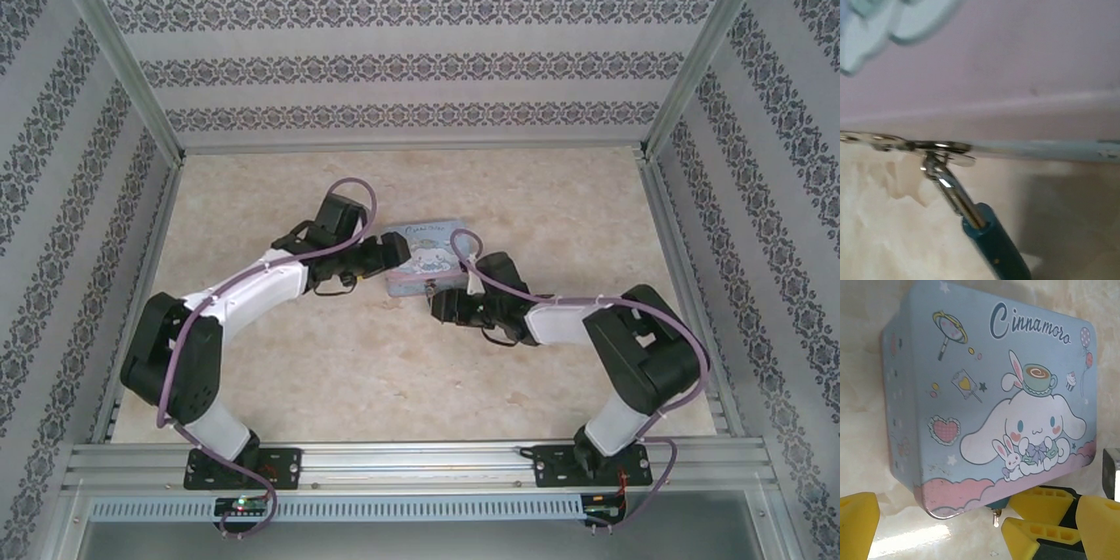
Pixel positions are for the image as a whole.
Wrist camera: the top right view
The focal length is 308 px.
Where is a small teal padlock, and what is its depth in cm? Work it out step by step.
Position in the image: (996, 253)
Edges: (965, 231), (993, 211)
Size in pixels = √((993 - 965)² + (231 - 211)²) = 34 px
Physical size ≈ 1.0 cm
Depth = focal length · physical size / size in pixels = 308 · 1.0 / 34 = 9.1 cm
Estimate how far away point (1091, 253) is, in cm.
10.0
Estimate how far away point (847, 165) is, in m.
0.21
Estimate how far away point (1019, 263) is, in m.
0.10
